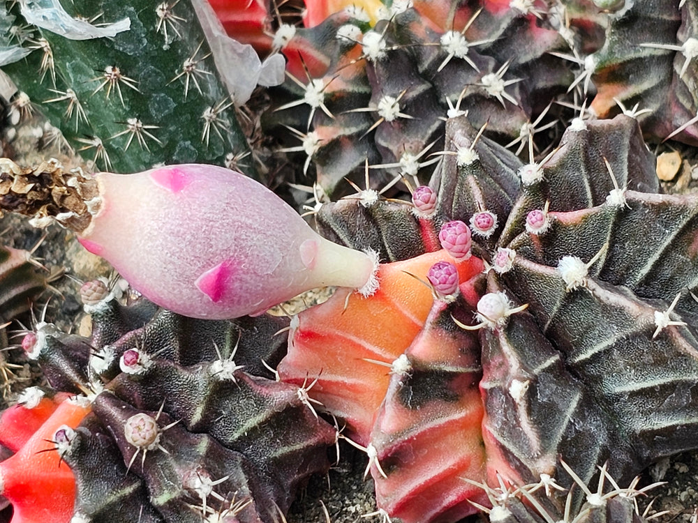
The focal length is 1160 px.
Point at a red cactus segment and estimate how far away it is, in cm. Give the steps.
Pixel: (363, 339)
Opposite edges: (311, 396), (442, 251)
Span in pixels = sqrt((442 - 311)^2 + (396 - 251)^2) = 195 px
True span: about 1.8 cm
Distance from the camera = focal length * true span / span in pixels = 1160 * 1.8 / 195 = 10.7 cm
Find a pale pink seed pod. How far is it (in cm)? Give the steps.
Pixel: (214, 243)
Opposite edges: (95, 216), (375, 281)
Span in pixels = sqrt((375 - 95)^2 + (281 - 216)^2) = 287 px
True span: about 2.3 cm
Distance from the camera = focal length * true span / span in pixels = 1160 * 2.3 / 287 = 9.3 cm
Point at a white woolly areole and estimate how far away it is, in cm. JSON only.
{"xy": [373, 277], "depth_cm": 10.3}
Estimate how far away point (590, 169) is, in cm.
10.5
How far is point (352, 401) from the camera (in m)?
0.108
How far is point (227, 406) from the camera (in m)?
0.105
